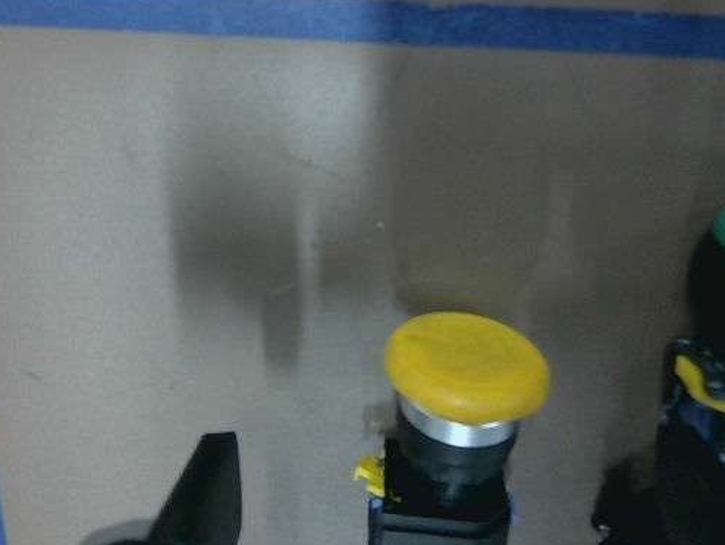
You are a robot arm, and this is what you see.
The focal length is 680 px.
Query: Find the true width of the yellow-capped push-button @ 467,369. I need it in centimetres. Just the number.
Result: 3.8
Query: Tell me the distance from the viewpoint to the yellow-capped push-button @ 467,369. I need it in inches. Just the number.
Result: 6.0
